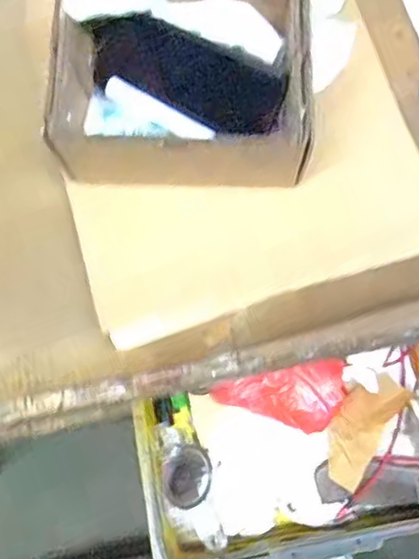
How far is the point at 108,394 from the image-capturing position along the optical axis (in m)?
0.510

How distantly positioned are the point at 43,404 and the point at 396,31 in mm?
487

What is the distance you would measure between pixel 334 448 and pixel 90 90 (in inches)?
17.59

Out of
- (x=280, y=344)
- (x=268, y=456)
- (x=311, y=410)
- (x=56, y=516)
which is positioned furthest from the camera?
(x=56, y=516)

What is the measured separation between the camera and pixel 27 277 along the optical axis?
53.8cm

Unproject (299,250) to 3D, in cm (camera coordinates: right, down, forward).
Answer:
(9.3, -3.0, 61.2)

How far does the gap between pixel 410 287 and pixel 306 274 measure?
0.115 metres

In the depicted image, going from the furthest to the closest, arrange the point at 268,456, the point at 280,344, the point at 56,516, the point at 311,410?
the point at 56,516 → the point at 268,456 → the point at 311,410 → the point at 280,344

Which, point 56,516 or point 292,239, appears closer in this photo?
point 292,239

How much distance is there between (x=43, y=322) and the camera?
526mm

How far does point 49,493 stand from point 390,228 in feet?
3.638

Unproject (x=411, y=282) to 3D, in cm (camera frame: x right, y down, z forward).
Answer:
(17.9, 0.3, 52.6)

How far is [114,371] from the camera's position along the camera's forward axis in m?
0.509

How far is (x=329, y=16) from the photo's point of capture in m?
0.558

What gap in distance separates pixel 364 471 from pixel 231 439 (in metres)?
0.151

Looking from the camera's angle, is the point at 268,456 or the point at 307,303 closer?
the point at 307,303

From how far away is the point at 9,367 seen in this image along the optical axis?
1.688 feet

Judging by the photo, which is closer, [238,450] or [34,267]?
[34,267]

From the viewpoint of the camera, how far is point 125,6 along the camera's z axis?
0.483m

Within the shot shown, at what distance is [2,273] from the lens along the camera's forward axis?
53.6 centimetres

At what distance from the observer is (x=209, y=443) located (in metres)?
0.691

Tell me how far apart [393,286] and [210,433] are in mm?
290

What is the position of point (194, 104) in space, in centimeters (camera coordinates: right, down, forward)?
(-1.3, -15.2, 51.2)
